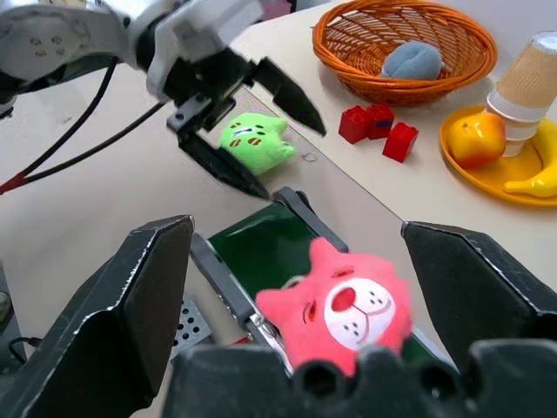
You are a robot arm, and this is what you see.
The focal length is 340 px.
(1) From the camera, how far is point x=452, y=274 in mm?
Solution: 78
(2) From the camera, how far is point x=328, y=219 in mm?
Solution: 399
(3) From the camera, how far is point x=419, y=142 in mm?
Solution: 484
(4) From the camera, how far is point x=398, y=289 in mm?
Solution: 216
